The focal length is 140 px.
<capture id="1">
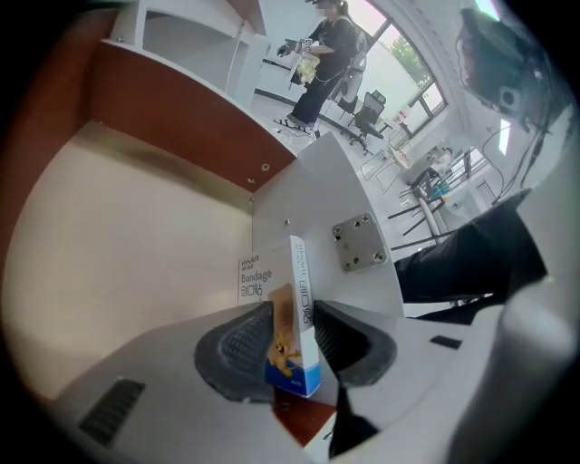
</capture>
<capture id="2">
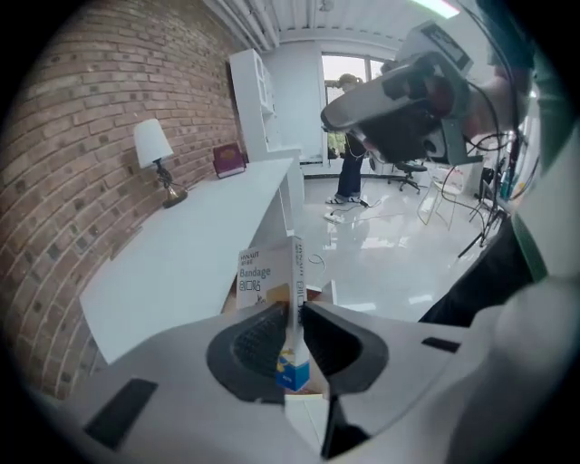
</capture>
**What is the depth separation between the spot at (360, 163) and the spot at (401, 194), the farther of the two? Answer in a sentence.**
Taking the spot at (360, 163) as the reference, the spot at (401, 194) is farther away by 0.595 meters.

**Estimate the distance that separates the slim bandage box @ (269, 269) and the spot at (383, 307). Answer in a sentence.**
The vector from the slim bandage box @ (269, 269) to the spot at (383, 307) has a length of 1.007 meters.

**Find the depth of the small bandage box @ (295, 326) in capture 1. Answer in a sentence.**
From where the picture was taken, the small bandage box @ (295, 326) in capture 1 is about 0.086 meters away.

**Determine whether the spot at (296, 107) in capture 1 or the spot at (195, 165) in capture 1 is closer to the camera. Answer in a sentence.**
Between the spot at (296, 107) in capture 1 and the spot at (195, 165) in capture 1, the one more in the foreground is the spot at (195, 165) in capture 1.

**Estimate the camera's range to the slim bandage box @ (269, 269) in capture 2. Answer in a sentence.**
Measured from the camera, the slim bandage box @ (269, 269) in capture 2 is 0.122 meters away.

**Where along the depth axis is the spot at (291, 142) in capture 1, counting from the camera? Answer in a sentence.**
The estimated depth of the spot at (291, 142) in capture 1 from the camera is 1.186 meters.

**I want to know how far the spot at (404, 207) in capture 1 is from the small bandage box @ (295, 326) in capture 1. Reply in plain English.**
Straight-line distance, the spot at (404, 207) in capture 1 to the small bandage box @ (295, 326) in capture 1: 2.469 meters.

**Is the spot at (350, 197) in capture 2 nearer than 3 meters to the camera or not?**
yes

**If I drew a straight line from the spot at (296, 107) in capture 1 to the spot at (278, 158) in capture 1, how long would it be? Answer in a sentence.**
In the real scene, the spot at (296, 107) in capture 1 and the spot at (278, 158) in capture 1 are separated by 1.540 meters, point to point.

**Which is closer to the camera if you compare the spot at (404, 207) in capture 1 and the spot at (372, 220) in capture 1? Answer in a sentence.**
Between the spot at (404, 207) in capture 1 and the spot at (372, 220) in capture 1, the one that comes first in depth is the spot at (372, 220) in capture 1.

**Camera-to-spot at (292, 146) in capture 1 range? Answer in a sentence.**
The spot at (292, 146) in capture 1 has a depth from the camera of 1.160 meters.

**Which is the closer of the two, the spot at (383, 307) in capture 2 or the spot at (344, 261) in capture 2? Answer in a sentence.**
Between the spot at (383, 307) in capture 2 and the spot at (344, 261) in capture 2, the lens is nearest to the spot at (383, 307) in capture 2.

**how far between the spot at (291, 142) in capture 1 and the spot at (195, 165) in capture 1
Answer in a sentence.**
The actual distance between the spot at (291, 142) in capture 1 and the spot at (195, 165) in capture 1 is close to 1.310 meters.

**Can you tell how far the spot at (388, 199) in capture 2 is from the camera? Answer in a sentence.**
Looking through the camera, the spot at (388, 199) in capture 2 is about 1.816 meters away.

